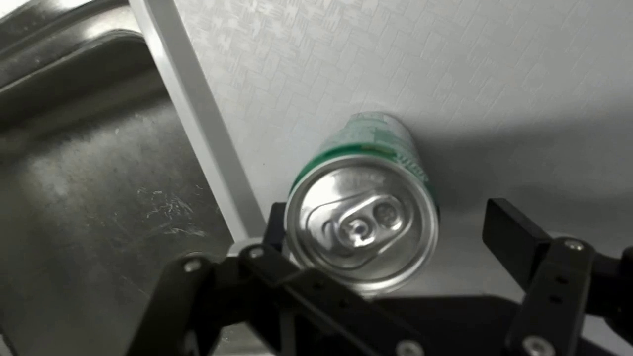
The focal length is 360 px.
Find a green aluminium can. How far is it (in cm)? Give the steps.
Location: (361, 208)
Endpoints: (301, 170), (437, 234)
Size in pixels = √((437 − 301)² + (234 − 170)²) = 150 px
Real size ≈ 5.4 cm
Distance = focal length × real size ÷ size in pixels = 360 × 5.4 ÷ 150 = 13.0 cm
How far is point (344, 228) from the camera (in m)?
0.13
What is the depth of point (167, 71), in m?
0.23
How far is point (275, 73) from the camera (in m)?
0.23
